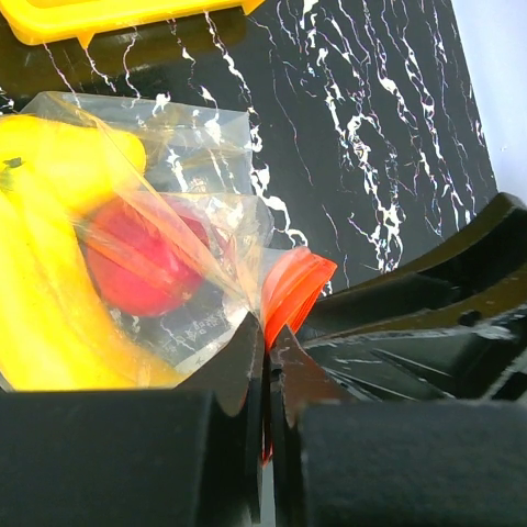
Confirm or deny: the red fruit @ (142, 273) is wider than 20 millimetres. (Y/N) Y
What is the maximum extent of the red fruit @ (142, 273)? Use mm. 73 millimetres
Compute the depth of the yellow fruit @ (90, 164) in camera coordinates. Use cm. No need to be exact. 25 centimetres
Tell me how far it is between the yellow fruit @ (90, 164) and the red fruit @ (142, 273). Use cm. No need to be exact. 7 centimetres
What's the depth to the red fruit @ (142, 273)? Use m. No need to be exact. 0.24 metres
